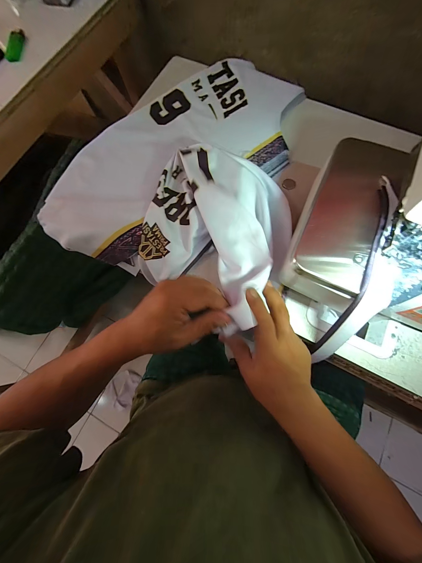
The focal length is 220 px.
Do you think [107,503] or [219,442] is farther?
[219,442]

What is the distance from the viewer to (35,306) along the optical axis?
0.931 m

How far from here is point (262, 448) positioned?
0.862 feet

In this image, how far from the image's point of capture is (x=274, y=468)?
24.5 cm

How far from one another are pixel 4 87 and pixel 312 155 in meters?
0.659

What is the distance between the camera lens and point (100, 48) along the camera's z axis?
525 millimetres

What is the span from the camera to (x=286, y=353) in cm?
24.9

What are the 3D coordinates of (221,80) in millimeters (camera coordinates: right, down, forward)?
(23, -427, 458)

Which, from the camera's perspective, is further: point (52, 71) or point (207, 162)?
point (52, 71)

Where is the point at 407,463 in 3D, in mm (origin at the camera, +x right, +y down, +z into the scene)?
(840, 775, 917)

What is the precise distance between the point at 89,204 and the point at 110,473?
392mm

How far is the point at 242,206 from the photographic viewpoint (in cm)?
33.3

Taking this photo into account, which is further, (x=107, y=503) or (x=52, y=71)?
(x=52, y=71)

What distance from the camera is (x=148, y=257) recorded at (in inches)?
14.46

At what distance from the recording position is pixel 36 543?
14.0 centimetres

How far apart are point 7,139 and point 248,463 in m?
0.684

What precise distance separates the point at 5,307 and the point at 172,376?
0.868m

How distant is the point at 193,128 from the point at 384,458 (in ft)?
4.692

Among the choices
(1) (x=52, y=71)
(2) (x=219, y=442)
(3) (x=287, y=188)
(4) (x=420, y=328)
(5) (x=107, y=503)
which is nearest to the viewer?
(5) (x=107, y=503)

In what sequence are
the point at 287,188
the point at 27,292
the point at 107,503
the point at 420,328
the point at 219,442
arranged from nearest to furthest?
1. the point at 107,503
2. the point at 219,442
3. the point at 420,328
4. the point at 287,188
5. the point at 27,292

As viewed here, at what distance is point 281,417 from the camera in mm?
265

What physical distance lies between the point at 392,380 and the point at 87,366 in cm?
41.8

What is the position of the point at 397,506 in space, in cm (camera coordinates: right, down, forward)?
(21.3, 25.5, 24.5)
